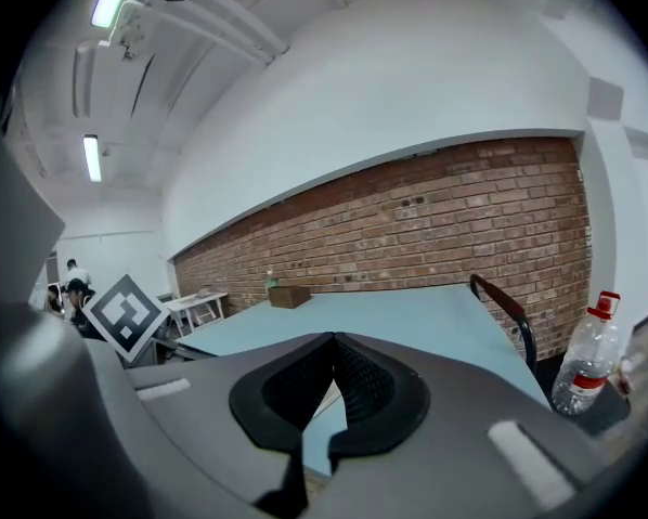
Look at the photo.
- whether the spot at (393, 295) is farther from the viewer than the spot at (211, 129)
= No.
- Quick check: how far is the spot at (435, 315) from the spot at (270, 285)? Measure in centimetres.
= 89.2
- Now determine: the spot at (435, 315) or the spot at (270, 285), which is farther from the camera?
= spot at (270, 285)
- How far does the camera sit from the spot at (345, 313)? Measure in centimetres.
= 66.4
- The spot at (418, 289) is how far from the camera? Measure in centimetres.
= 71.7
